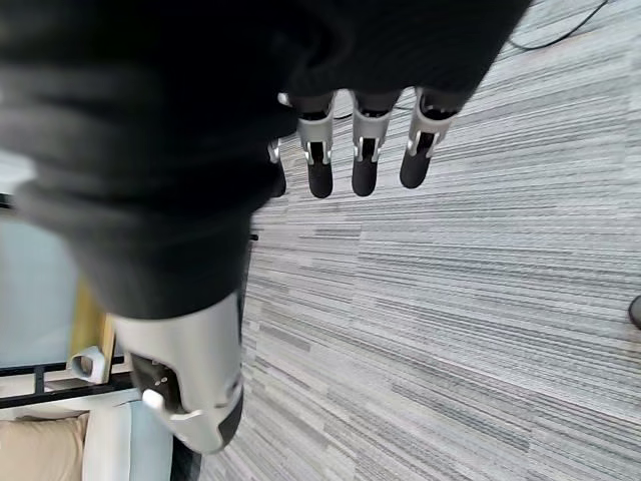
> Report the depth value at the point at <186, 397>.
From where the picture was taken, the point at <186, 397> is about 0.063 m away.
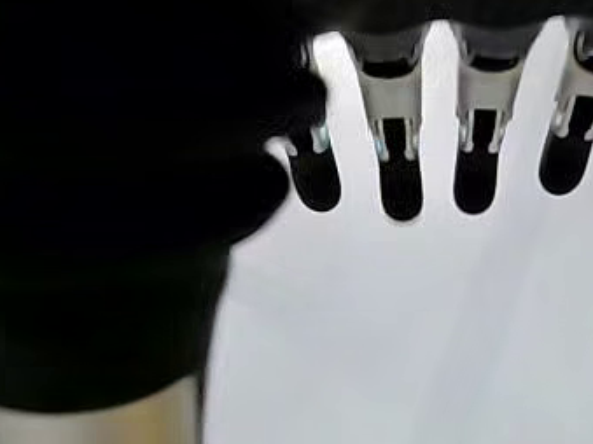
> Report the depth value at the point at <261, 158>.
From where the picture was taken, the point at <261, 158> is about 0.068 m away.
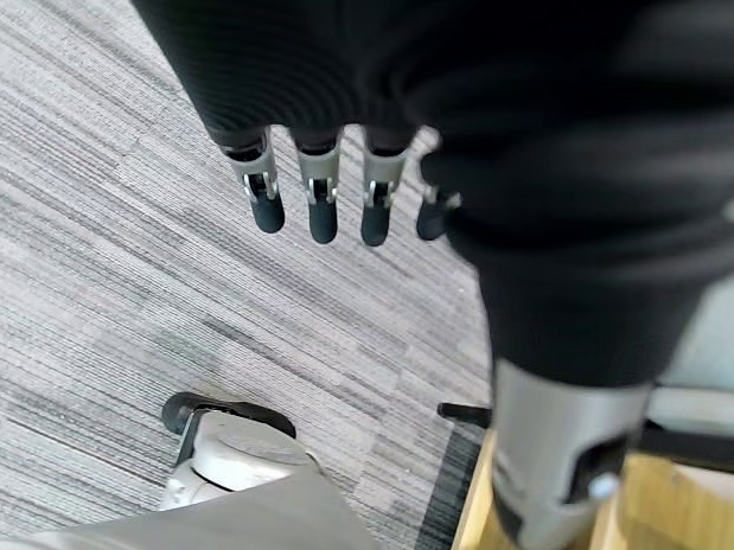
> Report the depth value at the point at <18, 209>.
From where the picture was taken, the point at <18, 209> is about 0.484 m away.
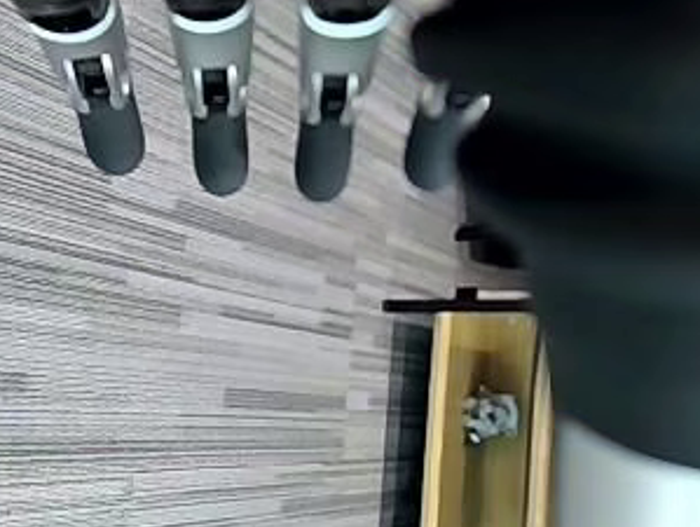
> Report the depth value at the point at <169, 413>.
From where the picture was taken, the point at <169, 413> is about 0.929 m away.
